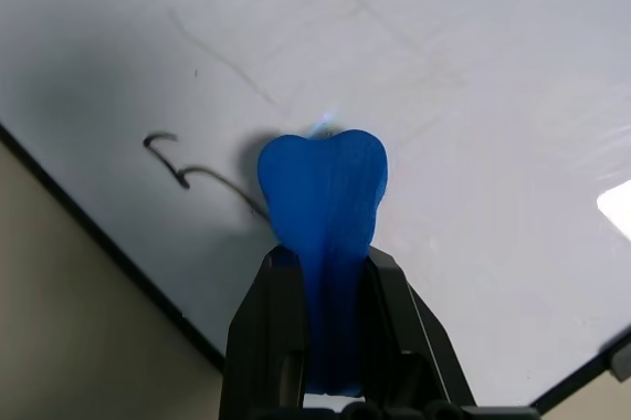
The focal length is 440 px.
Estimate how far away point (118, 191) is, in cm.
15.6
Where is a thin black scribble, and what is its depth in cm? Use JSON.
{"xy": [180, 174], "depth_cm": 15.3}
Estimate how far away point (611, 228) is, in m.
0.15
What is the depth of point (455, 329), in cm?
15.7
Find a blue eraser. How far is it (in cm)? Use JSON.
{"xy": [322, 187], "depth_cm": 12.2}
